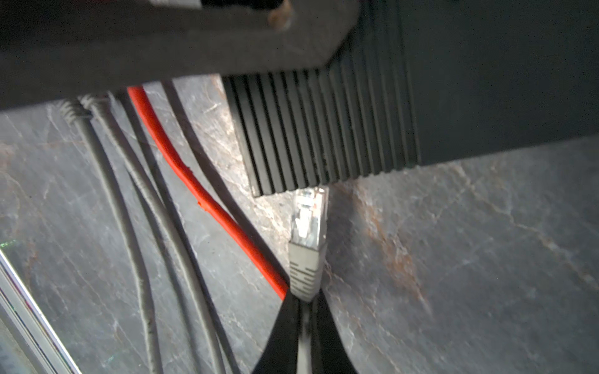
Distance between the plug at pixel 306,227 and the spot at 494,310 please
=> about 8.4 centimetres
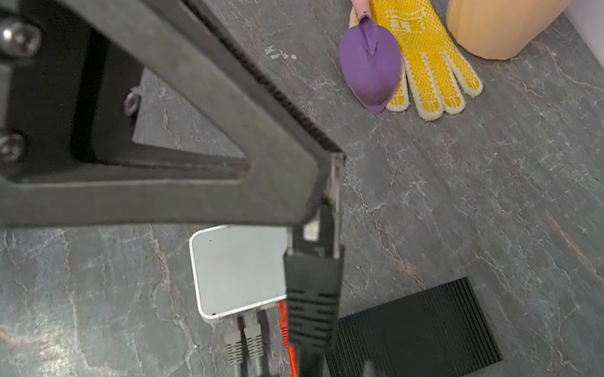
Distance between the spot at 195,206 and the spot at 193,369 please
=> about 28.9 centimetres
